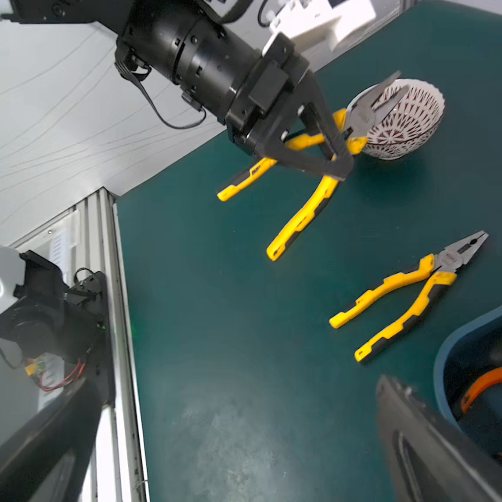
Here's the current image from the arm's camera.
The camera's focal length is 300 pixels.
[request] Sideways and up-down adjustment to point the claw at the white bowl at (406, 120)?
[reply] 22.9 cm to the right, then 3.5 cm up
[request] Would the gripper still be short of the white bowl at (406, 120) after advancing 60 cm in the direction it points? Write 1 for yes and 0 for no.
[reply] 0
